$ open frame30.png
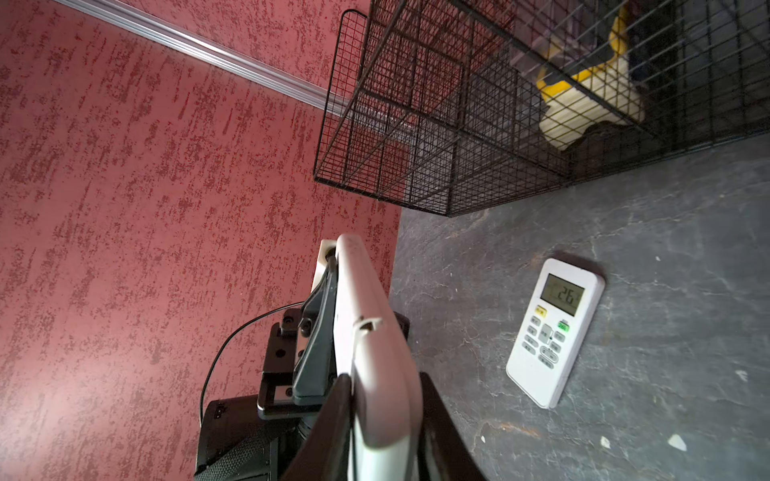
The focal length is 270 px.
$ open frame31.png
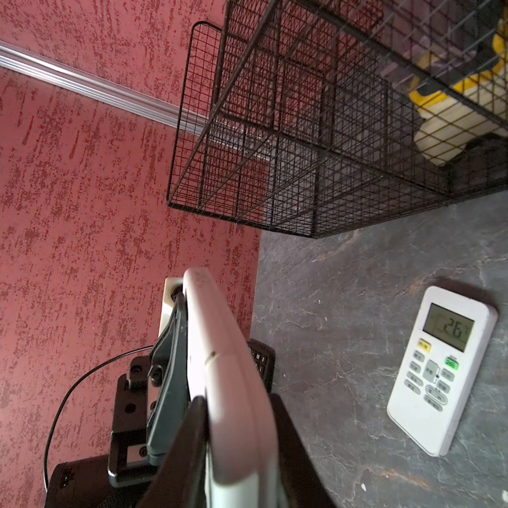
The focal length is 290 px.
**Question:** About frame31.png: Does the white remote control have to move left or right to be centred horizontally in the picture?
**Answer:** left

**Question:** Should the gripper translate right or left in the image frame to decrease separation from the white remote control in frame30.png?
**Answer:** right

